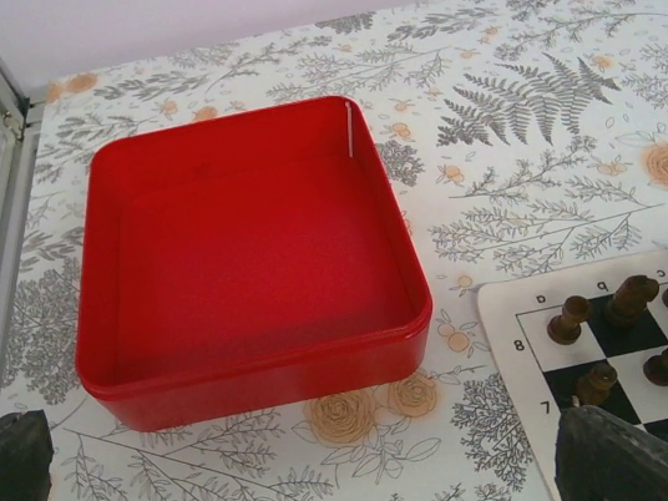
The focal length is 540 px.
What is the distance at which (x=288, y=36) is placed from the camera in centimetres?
51.0

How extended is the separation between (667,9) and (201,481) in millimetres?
539

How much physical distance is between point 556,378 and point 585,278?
7.1 cm

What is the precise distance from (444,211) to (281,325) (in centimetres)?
13.9

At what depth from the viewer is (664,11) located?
494mm

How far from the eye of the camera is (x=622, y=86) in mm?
441

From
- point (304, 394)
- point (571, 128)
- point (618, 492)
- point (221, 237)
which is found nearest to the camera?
point (618, 492)

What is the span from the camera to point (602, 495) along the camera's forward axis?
0.085 metres

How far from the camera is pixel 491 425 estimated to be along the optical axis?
0.293m

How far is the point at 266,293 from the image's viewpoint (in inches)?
13.42

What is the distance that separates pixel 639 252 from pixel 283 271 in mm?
224

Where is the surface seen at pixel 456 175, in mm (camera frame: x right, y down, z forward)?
(87, -54, 396)

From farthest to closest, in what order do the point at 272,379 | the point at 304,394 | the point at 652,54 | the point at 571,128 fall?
the point at 652,54 → the point at 571,128 → the point at 304,394 → the point at 272,379

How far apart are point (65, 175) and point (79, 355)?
216 mm

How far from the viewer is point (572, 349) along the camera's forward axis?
31.5cm

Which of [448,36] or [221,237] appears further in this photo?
[448,36]

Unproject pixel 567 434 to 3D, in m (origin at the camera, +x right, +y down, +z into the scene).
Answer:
(0.040, 0.031, 0.095)

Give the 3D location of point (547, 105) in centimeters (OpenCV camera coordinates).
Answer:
(16.6, -11.3, 43.3)

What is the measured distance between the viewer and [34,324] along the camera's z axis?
1.122 feet

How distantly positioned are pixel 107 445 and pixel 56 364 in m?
0.068

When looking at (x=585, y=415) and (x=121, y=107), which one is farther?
(x=121, y=107)

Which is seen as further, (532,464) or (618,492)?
(532,464)

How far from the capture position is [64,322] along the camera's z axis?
0.342 m
